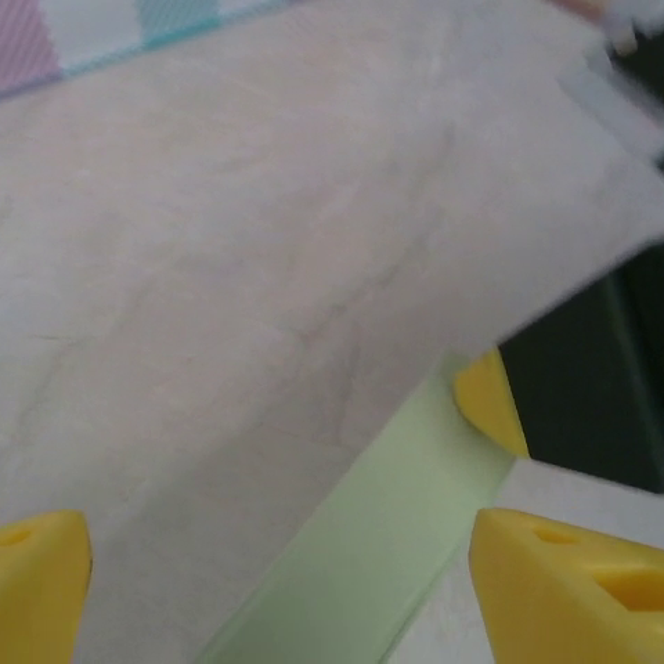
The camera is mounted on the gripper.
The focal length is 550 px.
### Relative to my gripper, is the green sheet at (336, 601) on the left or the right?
right

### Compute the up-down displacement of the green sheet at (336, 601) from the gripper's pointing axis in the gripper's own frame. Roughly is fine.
down by 7 centimeters

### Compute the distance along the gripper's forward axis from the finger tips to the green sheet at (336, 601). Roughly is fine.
about 4 centimeters

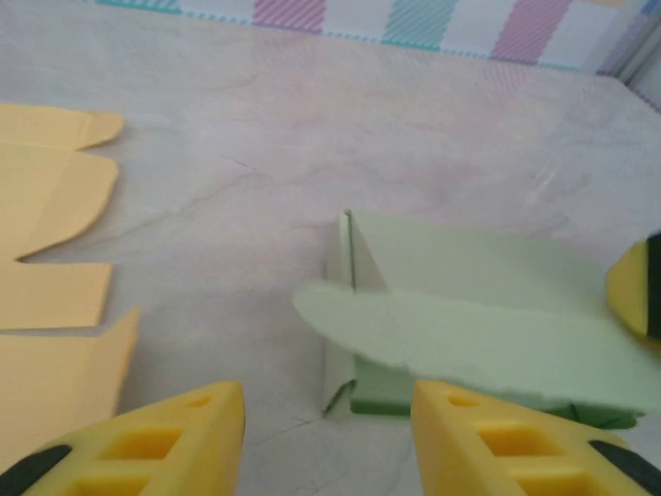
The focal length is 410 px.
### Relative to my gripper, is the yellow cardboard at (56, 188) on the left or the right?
left

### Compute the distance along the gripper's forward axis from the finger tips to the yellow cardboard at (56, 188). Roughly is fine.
about 17 centimeters

